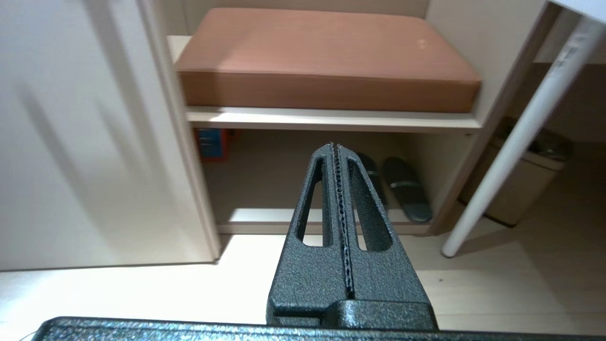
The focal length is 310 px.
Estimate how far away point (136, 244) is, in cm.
80.6
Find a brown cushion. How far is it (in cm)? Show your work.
Location: (285, 58)
Edges: (180, 55), (467, 63)
Size in the image = √((467 - 180)² + (63 - 55)²) = 287 px
Real size ≈ 67.7 cm
Distance from the camera = focal length × real size / size in the image = 310 × 67.7 / 287 = 73.1 cm
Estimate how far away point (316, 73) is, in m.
0.672
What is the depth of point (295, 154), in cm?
114.4
